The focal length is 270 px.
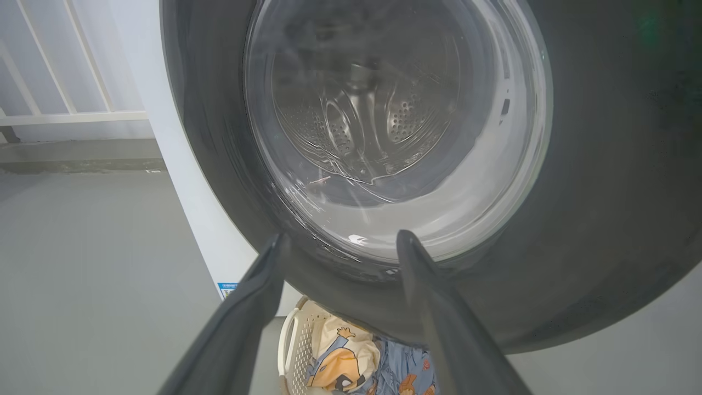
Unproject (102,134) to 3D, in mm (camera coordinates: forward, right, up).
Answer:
(1166, -1099, 256)

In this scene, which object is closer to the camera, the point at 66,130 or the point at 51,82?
the point at 51,82

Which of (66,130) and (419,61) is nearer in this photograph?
(419,61)

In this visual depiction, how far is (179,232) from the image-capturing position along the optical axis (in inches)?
32.44

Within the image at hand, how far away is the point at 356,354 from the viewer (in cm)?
43.5

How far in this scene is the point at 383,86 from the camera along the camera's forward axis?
37.7 centimetres

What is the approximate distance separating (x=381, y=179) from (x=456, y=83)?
0.17 meters

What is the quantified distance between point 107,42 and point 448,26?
1.19m

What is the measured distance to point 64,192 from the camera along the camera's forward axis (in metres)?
0.99

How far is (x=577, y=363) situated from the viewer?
0.50 meters

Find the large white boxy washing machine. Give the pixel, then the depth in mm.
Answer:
(181, 165), 375 mm

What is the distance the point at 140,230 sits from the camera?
826mm

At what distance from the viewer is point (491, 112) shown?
0.37m

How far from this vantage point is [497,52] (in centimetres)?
32.9

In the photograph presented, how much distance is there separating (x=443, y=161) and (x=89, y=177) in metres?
1.41

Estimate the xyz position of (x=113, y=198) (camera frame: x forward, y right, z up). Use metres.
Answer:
(0.966, -0.862, -0.027)

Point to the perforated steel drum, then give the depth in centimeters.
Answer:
(362, 126), 40.6 centimeters

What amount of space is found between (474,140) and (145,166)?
121.7 cm

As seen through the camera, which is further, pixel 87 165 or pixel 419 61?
pixel 87 165
